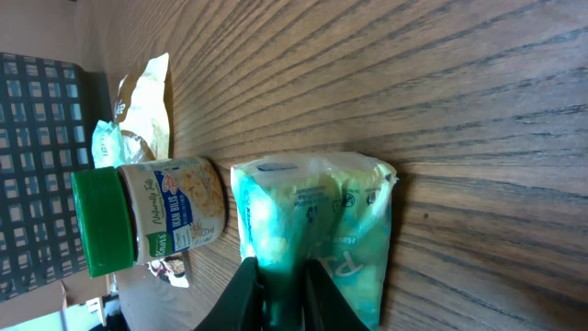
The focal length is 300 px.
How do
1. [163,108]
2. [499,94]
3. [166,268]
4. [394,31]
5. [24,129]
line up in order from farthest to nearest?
[24,129], [166,268], [163,108], [394,31], [499,94]

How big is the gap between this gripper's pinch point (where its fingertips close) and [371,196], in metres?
0.036

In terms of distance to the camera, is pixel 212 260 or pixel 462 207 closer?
pixel 462 207

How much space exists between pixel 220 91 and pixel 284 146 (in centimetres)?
7.4

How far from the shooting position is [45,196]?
45.5 cm

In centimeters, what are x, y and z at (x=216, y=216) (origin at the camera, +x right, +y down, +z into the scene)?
(-5.1, 3.6, 20.3)

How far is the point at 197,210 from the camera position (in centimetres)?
19.4

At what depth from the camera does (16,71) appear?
0.439 m

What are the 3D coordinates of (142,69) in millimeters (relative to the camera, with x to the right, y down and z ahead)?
(-160, -102, 319)

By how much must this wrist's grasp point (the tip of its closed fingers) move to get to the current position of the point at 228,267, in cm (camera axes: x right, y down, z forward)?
(-4.7, 4.3, 13.0)

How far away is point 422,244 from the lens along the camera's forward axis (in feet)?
0.329

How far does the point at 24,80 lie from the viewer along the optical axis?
1.447 feet

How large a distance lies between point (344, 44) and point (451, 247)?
0.081 m

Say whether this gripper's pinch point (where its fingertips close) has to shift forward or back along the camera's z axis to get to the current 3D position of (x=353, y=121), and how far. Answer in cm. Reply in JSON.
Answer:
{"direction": "forward", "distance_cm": 2.1}

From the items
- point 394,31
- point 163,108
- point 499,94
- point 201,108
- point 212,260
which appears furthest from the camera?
point 163,108

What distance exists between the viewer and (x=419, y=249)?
10.1 cm

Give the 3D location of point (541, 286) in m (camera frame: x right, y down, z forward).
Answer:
(0.064, 0.032, 0.076)

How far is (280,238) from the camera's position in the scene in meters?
0.080

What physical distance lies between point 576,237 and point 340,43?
92mm

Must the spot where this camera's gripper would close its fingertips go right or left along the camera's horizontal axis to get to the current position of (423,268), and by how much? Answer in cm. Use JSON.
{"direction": "right", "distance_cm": 4.5}

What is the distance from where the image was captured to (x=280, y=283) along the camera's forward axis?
0.268 ft

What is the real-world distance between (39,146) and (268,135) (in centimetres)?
46.6

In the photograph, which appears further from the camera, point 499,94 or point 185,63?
point 185,63

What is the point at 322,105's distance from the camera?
127 mm

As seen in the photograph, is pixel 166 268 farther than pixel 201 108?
Yes

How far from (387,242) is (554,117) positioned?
59 millimetres

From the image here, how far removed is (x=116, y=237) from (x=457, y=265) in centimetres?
16.8
